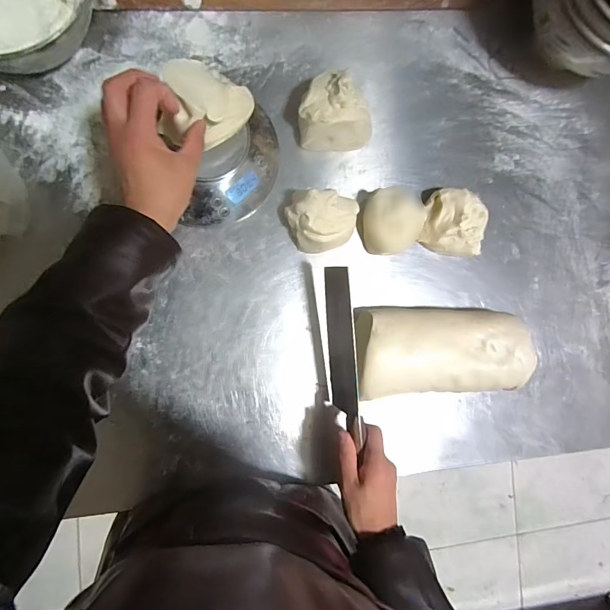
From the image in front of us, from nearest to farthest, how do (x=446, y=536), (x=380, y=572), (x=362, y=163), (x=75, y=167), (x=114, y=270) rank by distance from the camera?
(x=114, y=270) → (x=380, y=572) → (x=75, y=167) → (x=362, y=163) → (x=446, y=536)

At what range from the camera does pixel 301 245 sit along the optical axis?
524mm

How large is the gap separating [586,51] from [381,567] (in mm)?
672

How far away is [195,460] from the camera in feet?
1.670

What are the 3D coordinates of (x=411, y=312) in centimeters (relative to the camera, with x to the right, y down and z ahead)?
(13.6, 0.9, 49.7)

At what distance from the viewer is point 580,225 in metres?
0.604

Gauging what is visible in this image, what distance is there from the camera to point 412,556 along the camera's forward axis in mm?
405

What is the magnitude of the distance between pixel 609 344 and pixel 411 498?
92.9 centimetres

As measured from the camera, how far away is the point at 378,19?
21.93 inches

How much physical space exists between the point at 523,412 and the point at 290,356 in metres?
0.364

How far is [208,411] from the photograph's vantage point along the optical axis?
0.514 metres

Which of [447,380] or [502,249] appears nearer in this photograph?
[447,380]

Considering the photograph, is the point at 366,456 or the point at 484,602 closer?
the point at 366,456

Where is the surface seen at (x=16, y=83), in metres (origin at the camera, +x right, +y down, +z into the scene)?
(-0.356, -0.273, 0.479)

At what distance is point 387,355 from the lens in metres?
0.494

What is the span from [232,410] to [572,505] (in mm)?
1565

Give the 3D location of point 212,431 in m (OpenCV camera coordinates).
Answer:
(-0.122, 0.167, 0.513)

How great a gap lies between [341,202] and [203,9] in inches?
12.30

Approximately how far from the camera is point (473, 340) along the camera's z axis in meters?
0.499

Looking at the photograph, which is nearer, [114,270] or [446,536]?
[114,270]

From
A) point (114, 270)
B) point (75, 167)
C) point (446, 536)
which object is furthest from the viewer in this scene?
point (446, 536)

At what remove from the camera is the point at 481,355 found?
0.504 meters

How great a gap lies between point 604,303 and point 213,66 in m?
0.680
